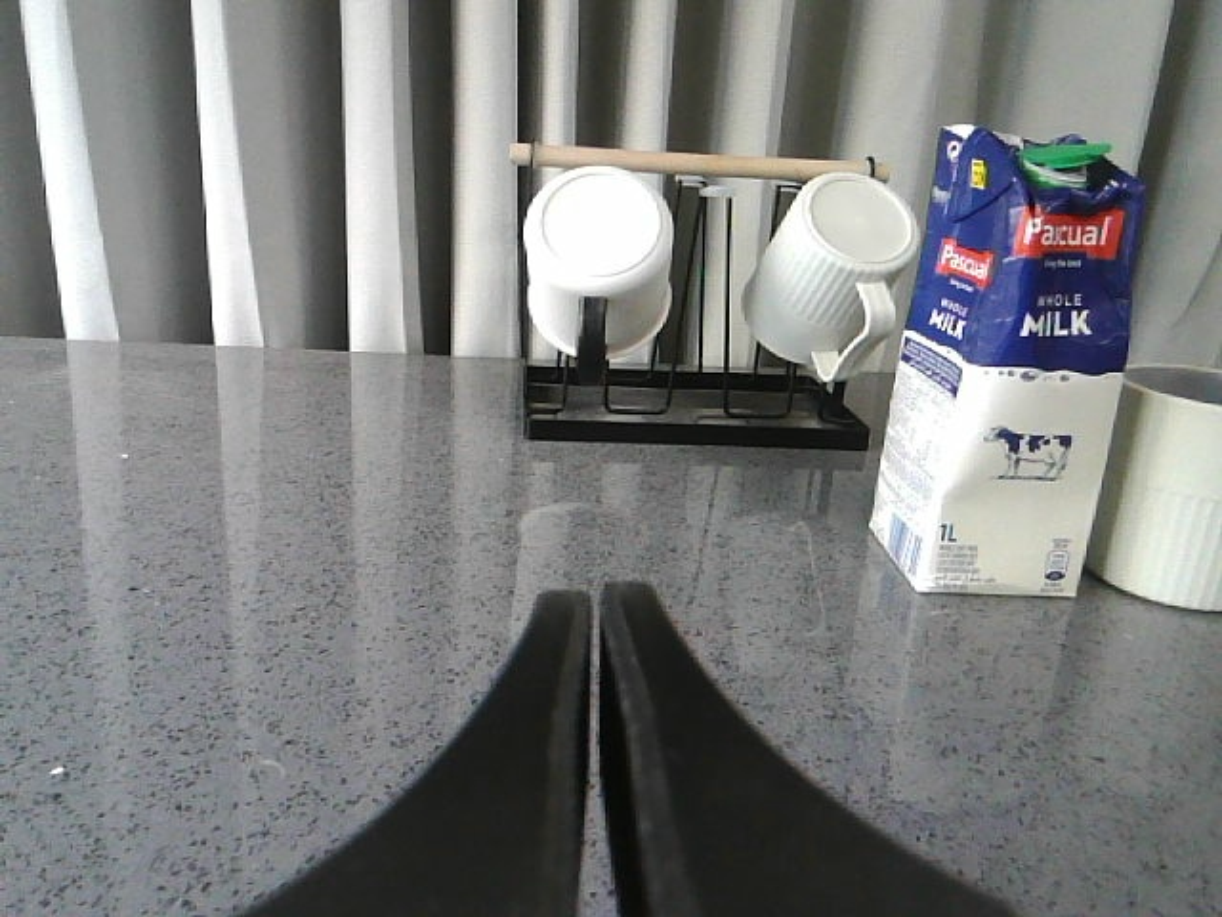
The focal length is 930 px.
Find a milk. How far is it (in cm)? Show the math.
Location: (1009, 363)
Opposite edges: (969, 593), (1053, 140)
Size in the image = √((1053 - 969)² + (593 - 140)²) = 461 px
Actual size ≈ 20.0 cm
Depth = focal length × actual size / size in the image = 930 × 20.0 / 461 = 40.3 cm
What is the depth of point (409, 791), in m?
0.071
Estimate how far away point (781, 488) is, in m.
0.541
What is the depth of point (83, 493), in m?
0.489
